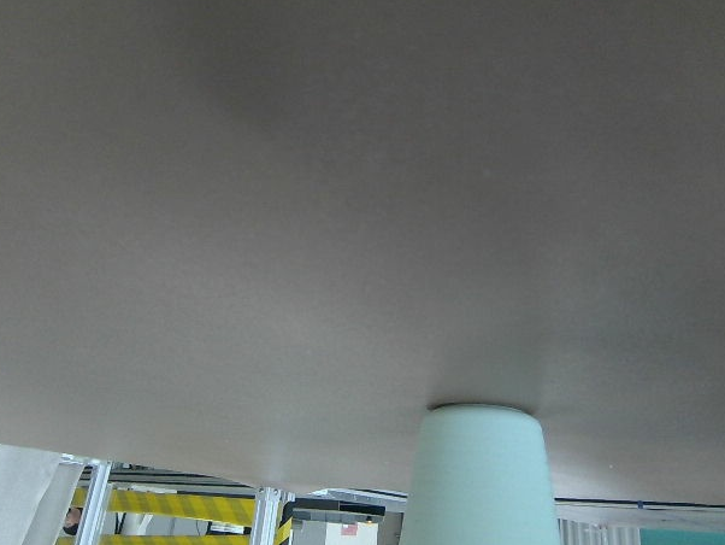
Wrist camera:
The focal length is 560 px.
**Distance of pixel [564, 332] from the lens?
A: 351 mm B: 165 mm C: 747 mm D: 78 mm**
B

**Distance of pixel [366, 411] from the lens?
A: 302 mm B: 511 mm**
A

**Distance of pixel [601, 357] from the lens?
A: 183 mm B: 1589 mm C: 773 mm D: 376 mm**
A

**Distance of pixel [543, 74] from the lens?
A: 137 mm B: 76 mm**
B

**Distance of pixel [48, 205] from the lens?
A: 122 mm B: 56 mm**
A

**Distance of pixel [349, 119] from the lens?
A: 174 mm B: 124 mm C: 88 mm D: 62 mm**
C

**Camera-to-pixel [431, 192] range?
A: 104 mm B: 61 mm**
A

